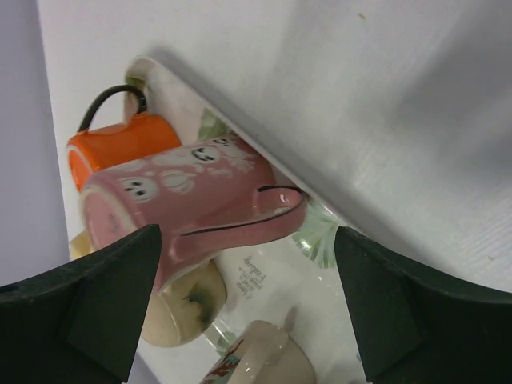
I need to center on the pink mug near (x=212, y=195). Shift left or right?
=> Left.
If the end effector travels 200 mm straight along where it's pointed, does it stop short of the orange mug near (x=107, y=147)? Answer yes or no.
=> No.
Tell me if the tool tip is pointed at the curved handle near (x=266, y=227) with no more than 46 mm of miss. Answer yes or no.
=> Yes.
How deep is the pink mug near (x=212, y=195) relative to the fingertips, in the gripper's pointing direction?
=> 46 mm.
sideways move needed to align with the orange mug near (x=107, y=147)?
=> Left by 126 mm.
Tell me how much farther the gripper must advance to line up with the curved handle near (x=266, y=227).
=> 23 mm.
